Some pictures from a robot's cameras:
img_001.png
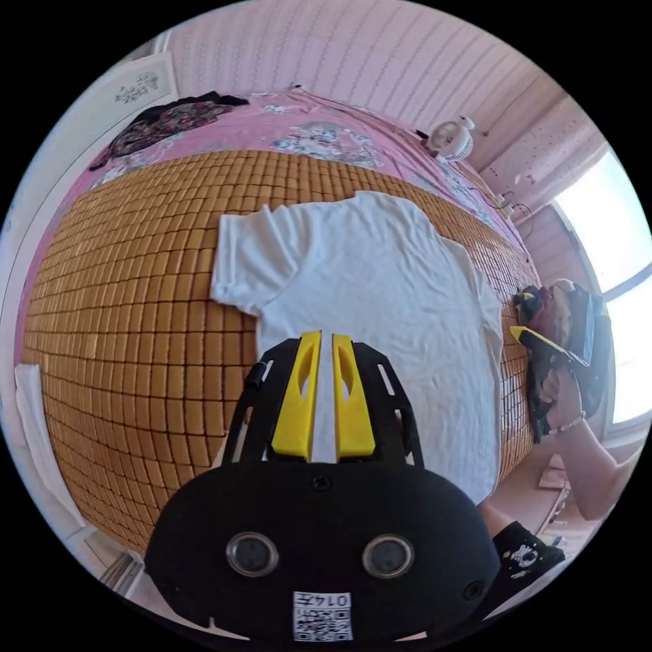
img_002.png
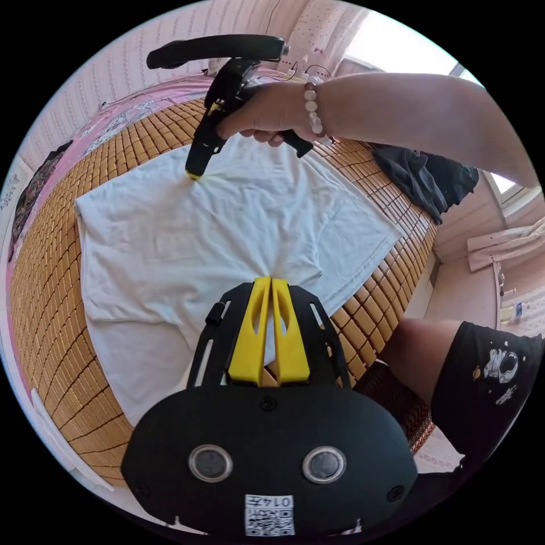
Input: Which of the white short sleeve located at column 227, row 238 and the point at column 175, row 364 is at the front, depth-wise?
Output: The point at column 175, row 364
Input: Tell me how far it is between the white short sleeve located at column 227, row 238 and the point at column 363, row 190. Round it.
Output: 33 cm
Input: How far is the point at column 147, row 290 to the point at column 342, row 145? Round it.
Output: 59 cm
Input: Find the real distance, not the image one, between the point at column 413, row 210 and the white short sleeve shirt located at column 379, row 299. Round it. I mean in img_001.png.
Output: 31 cm
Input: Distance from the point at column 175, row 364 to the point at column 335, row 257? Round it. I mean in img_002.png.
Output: 27 cm
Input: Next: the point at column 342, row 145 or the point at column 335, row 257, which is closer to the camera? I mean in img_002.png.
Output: The point at column 335, row 257
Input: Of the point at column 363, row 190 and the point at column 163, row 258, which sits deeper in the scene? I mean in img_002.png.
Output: The point at column 363, row 190
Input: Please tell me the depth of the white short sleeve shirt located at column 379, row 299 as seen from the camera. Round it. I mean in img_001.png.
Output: 32 cm
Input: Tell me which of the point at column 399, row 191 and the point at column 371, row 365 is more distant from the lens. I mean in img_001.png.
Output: The point at column 399, row 191
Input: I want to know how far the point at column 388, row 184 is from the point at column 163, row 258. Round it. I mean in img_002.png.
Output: 58 cm
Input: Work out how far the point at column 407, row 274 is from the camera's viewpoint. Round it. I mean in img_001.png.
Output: 36 cm
